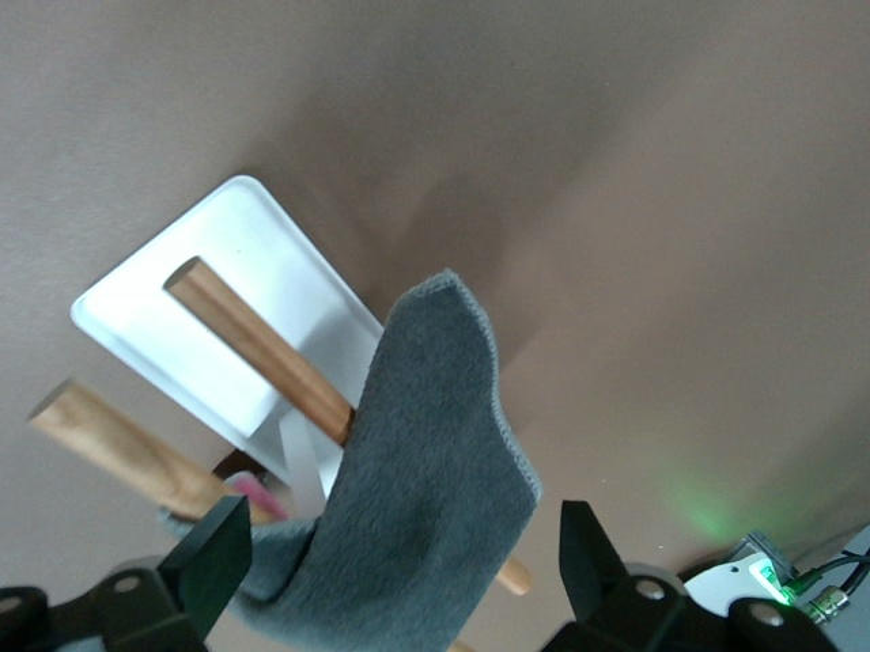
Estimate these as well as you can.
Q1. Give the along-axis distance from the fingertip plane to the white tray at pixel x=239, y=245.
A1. 97 mm

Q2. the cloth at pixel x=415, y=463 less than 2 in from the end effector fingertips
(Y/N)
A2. Y

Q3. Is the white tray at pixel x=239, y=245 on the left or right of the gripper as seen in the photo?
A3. left

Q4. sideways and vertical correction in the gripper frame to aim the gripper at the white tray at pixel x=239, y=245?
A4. left: 86 mm, then up: 96 mm

